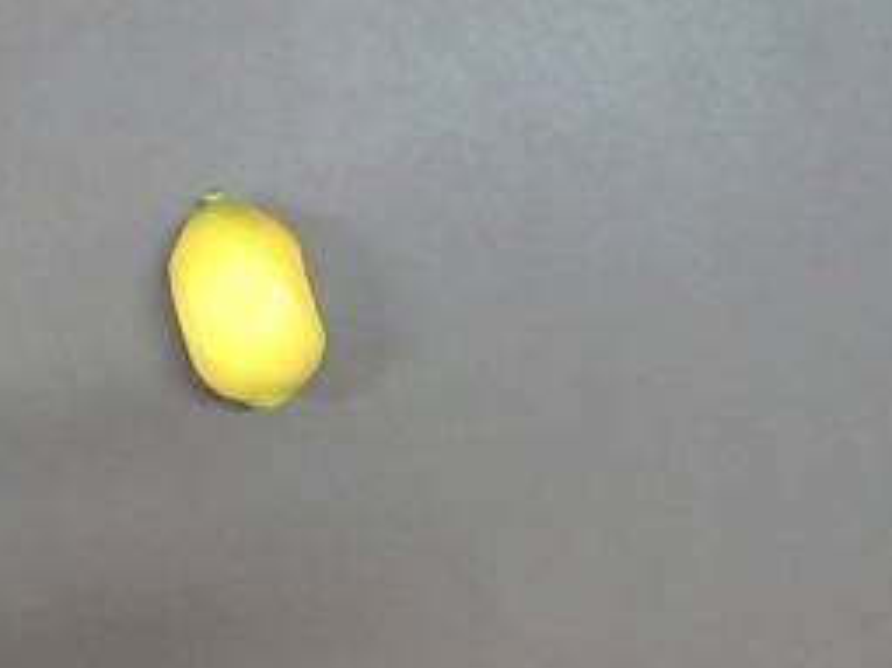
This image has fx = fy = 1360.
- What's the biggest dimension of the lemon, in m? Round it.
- 0.09 m
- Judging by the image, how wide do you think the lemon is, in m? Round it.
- 0.05 m
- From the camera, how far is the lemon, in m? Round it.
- 0.55 m
